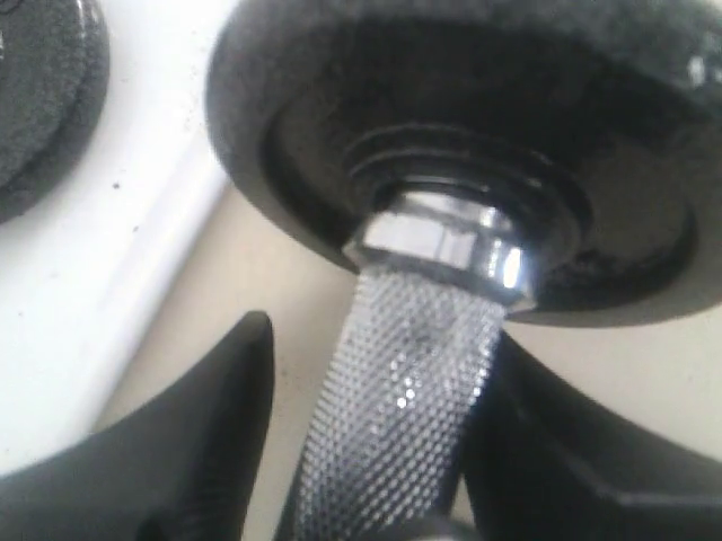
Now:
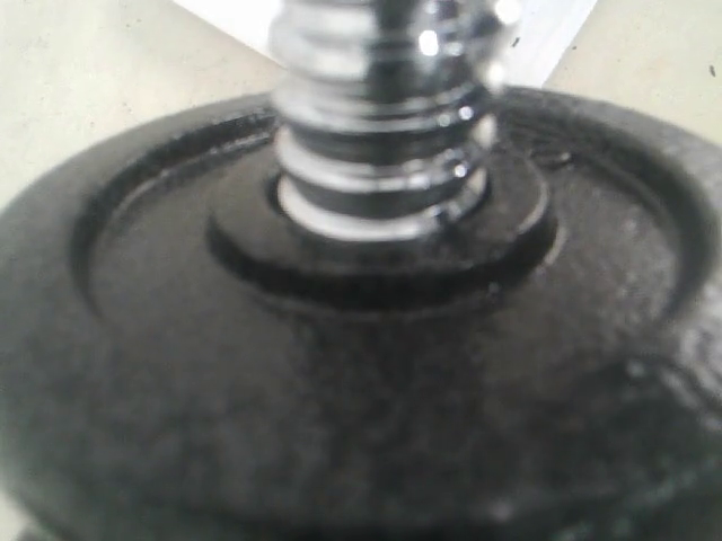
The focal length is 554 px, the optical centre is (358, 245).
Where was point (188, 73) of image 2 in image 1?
out of view
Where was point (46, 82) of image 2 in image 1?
out of view
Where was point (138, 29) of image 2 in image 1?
out of view
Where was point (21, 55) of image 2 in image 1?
out of view
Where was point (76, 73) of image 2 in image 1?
out of view
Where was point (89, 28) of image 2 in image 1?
out of view
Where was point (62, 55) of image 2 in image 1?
out of view
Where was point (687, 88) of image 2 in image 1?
out of view
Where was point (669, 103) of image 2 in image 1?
out of view
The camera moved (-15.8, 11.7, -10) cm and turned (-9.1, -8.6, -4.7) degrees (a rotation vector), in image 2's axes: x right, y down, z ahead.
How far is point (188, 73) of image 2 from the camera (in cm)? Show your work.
Match in image 1: out of view, so can't triangulate
Depth ≈ 27.3 cm
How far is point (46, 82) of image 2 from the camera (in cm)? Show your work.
Match in image 1: out of view, so can't triangulate
Depth ≈ 28.7 cm
